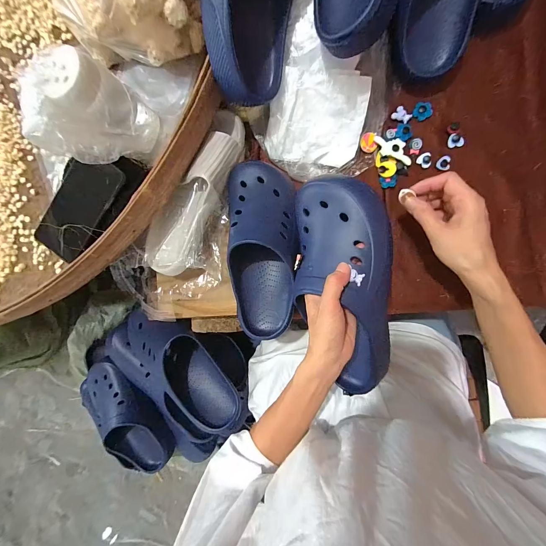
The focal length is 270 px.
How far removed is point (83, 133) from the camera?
0.33 metres

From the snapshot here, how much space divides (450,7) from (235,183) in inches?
14.05

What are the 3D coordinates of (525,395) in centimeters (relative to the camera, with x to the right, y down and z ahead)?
(29.2, 14.2, 30.7)

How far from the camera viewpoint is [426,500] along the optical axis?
21.2 centimetres

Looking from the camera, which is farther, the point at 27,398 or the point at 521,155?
the point at 27,398

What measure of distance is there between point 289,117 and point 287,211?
0.14m

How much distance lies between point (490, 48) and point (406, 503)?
558 millimetres

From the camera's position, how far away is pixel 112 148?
14.40 inches

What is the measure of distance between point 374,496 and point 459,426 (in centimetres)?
29.5

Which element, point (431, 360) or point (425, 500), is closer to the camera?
point (425, 500)

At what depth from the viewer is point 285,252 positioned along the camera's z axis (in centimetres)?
35.0

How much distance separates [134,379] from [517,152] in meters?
0.76

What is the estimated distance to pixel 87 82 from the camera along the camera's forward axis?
0.31 m

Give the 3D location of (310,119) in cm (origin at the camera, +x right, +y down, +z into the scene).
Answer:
(5.5, -22.6, 38.7)

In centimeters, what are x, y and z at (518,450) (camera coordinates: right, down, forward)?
(27.0, 19.5, 29.3)

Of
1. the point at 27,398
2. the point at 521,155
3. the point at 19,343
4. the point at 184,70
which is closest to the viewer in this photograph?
the point at 521,155

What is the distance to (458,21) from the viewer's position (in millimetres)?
337

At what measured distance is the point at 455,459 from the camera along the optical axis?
0.885 ft

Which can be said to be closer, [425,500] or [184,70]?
[425,500]

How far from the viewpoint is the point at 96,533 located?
1365 mm

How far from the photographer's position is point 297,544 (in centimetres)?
19.5

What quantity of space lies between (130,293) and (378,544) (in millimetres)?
473

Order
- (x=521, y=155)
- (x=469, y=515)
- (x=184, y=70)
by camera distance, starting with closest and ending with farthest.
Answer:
(x=469, y=515)
(x=521, y=155)
(x=184, y=70)
